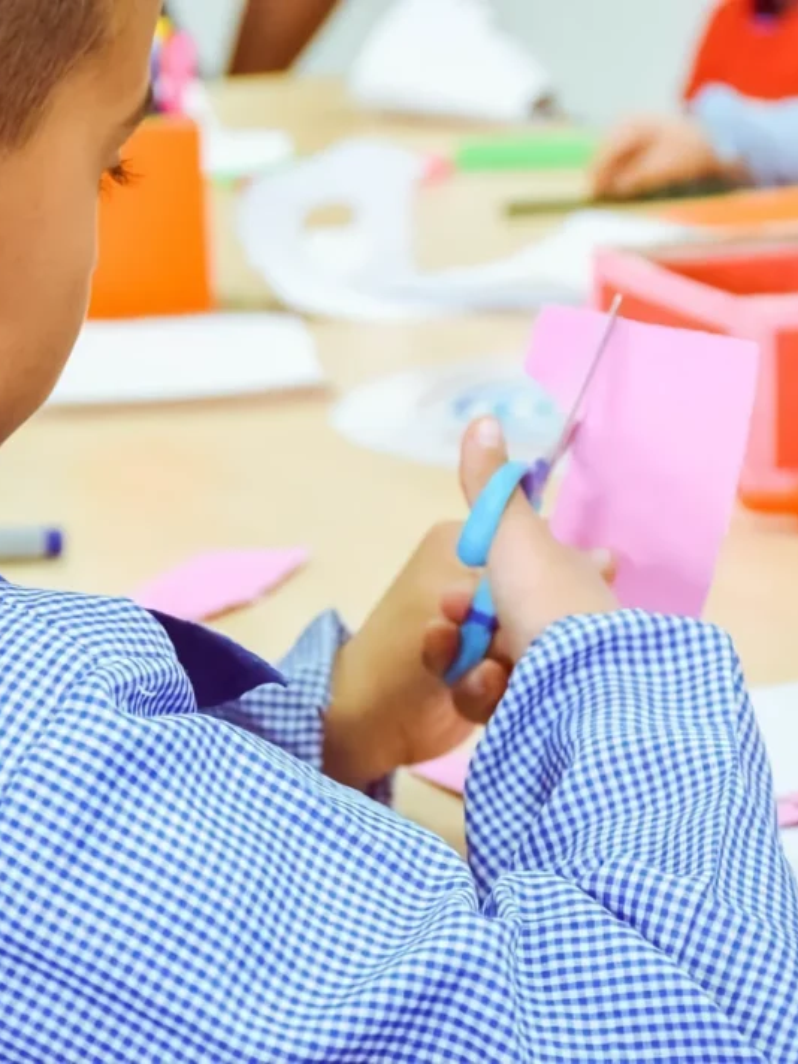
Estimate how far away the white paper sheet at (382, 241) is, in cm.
141.0
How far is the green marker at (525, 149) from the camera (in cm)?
198.0
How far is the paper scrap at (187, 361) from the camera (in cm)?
118.9
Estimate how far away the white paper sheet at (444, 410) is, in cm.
106.2
